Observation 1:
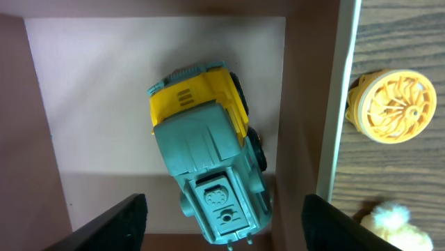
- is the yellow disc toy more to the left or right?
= right
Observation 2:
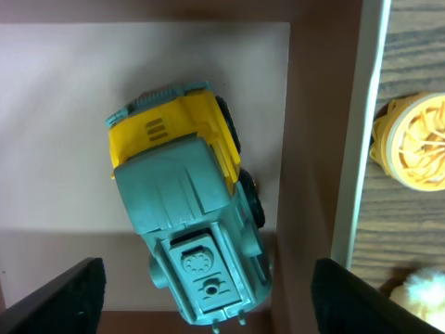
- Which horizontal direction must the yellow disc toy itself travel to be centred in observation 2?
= left
